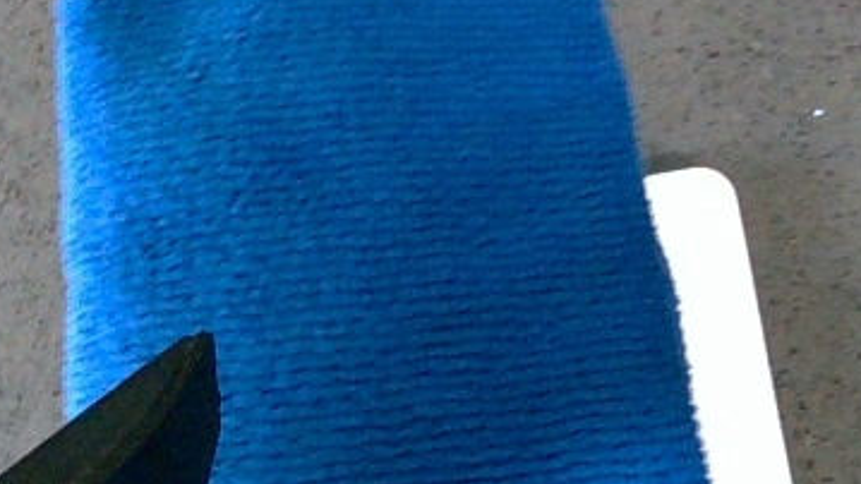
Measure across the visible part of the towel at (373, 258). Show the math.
Physical span ≈ 8.6 cm
Edge pixels: (67, 322), (645, 202)
Span in pixels = √((645 − 67)² + (322 − 202)²) = 590 px
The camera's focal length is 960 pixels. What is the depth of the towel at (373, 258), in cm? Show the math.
Depth = focal length × physical span / span in pixels = 960 × 8.6 / 590 = 14.0 cm
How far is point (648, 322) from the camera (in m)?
0.14
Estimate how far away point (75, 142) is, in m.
0.14
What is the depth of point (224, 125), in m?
0.14
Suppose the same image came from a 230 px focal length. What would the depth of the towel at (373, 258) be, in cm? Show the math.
Depth = focal length × physical span / span in pixels = 230 × 8.6 / 590 = 3.4 cm
